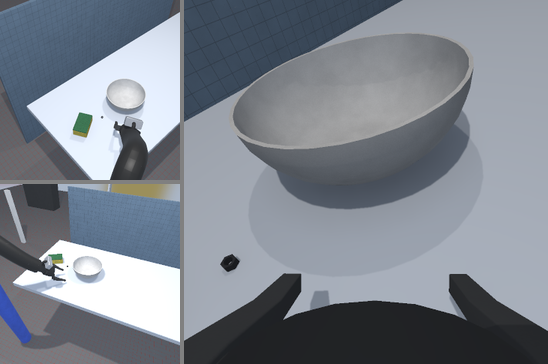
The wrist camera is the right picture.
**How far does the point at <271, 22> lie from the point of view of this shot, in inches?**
Maybe 26.5 in.

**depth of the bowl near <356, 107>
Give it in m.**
Its depth is about 0.296 m.

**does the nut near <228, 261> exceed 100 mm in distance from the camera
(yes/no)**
yes

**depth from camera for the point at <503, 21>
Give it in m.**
It's about 0.426 m away.

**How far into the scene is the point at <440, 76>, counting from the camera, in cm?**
It's 24.4 cm away.

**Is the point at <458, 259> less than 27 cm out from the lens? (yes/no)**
yes

